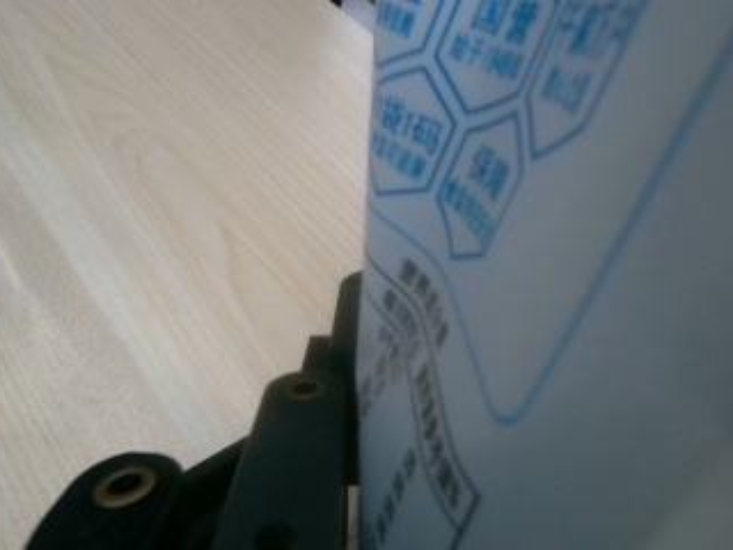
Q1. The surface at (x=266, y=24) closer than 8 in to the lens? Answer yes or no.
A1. no

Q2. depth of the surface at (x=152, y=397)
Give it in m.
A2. 0.172

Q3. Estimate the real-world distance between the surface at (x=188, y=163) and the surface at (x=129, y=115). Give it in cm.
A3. 4.7

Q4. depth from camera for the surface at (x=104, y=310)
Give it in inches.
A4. 7.4

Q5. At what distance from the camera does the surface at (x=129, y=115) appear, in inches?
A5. 11.0

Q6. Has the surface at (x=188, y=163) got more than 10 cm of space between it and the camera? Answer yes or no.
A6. yes

